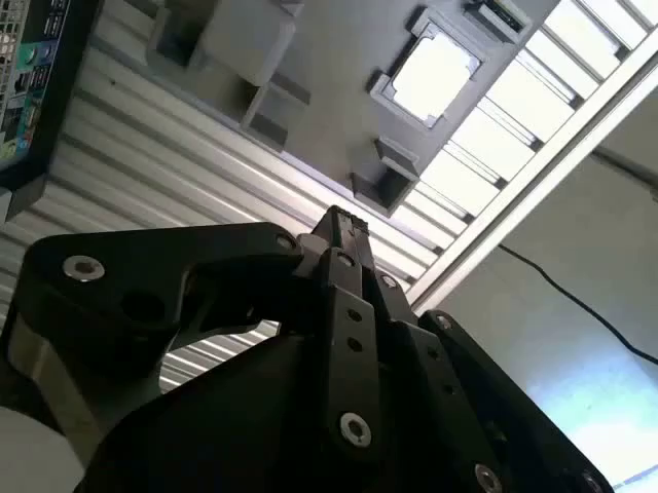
(1) Please tell me the depth of the spot at column 214, row 349 as seen from the camera. Answer in feet.
Solution: 1.4
(2) If I'm looking through this camera, how far away is the spot at column 635, row 259, in feet?
Solution: 4.6
(3) The spot at column 533, row 286 and the spot at column 67, row 126: which one is nearer to the camera?
Solution: spot at column 67, row 126
(4) What distance separates the spot at column 519, row 296 from the camera, in feet?
Solution: 4.8
